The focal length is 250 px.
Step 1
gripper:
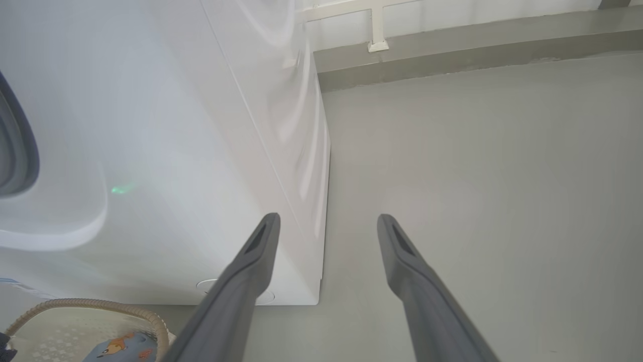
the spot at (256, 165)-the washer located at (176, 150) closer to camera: The washer located at (176, 150)
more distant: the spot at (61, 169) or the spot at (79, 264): The spot at (79, 264)
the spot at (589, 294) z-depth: 0.316 m
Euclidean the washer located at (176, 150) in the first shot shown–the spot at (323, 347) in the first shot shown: 0.332 m
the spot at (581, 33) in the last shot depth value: 0.700 m
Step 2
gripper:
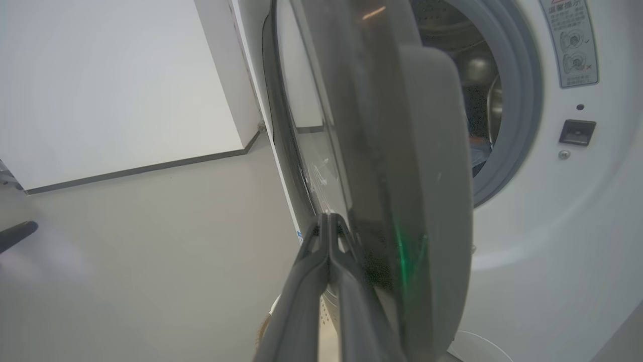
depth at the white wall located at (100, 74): 1.364 m
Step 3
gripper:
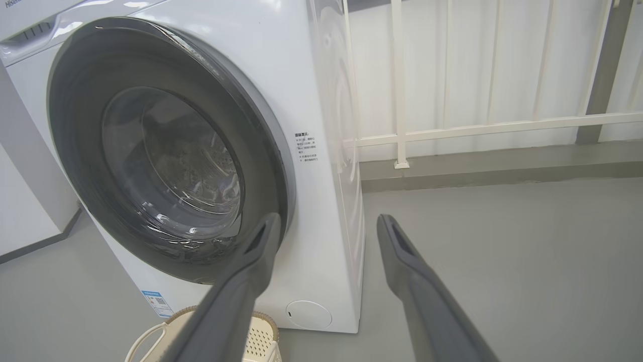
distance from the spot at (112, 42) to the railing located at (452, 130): 1.163 m
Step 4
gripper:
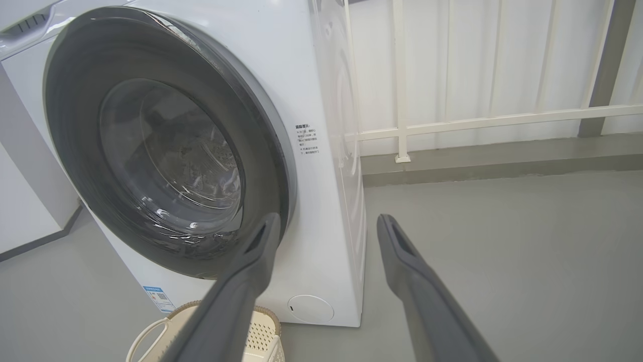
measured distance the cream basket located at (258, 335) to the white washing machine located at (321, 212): 0.333 m
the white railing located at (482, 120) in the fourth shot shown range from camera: 1.046 m
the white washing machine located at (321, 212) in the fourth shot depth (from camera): 0.433 m
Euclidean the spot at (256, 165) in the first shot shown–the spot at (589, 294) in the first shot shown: 0.472 m
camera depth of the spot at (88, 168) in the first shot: 0.196 m
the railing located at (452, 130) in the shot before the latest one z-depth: 1.089 m
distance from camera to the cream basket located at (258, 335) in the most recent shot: 0.536 m
